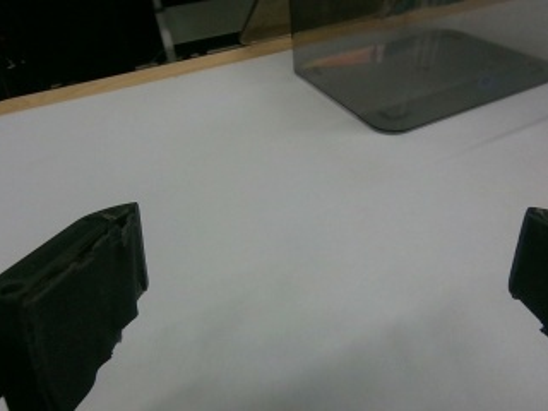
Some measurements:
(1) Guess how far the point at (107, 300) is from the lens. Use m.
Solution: about 0.073 m
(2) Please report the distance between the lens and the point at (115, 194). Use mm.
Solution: about 256 mm
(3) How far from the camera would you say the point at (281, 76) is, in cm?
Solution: about 37.8 cm
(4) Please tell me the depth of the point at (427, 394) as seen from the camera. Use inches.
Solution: about 5.6 in
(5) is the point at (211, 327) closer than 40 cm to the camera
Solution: yes
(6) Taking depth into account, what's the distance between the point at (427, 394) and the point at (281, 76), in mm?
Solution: about 317 mm
